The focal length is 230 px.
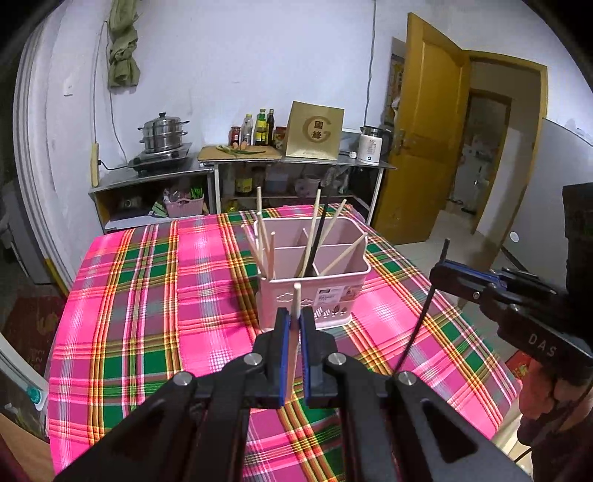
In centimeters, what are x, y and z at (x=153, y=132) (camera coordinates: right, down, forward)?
(-73.4, -64.5, 90.7)

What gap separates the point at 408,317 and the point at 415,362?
9.3 cm

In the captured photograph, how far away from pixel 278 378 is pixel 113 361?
0.321 m

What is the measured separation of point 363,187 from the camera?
1.577 meters

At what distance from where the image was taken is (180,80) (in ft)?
3.263

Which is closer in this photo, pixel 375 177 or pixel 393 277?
pixel 393 277

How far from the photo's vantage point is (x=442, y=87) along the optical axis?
1.054 m

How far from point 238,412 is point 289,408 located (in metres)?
0.225

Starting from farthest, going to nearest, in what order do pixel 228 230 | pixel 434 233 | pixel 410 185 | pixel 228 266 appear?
pixel 434 233 > pixel 410 185 > pixel 228 230 > pixel 228 266

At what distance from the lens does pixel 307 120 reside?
1.016 m

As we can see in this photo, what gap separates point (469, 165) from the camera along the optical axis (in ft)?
8.728

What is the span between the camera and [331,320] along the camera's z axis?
1.103 feet

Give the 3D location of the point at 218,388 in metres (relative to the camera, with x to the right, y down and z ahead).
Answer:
(-0.024, 0.043, 0.062)

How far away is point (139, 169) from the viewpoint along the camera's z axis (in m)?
0.917

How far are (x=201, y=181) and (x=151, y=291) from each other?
901 millimetres

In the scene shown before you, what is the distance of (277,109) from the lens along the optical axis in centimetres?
130.9

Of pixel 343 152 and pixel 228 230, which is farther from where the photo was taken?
pixel 343 152

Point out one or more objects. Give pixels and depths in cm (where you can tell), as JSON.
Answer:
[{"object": "table", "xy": [148, 297], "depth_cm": 33.9}, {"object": "pink utensil basket", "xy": [315, 282], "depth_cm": 27.1}, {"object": "yellow door", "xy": [426, 130], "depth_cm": 126.4}, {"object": "pale wooden chopstick", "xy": [295, 300]}]
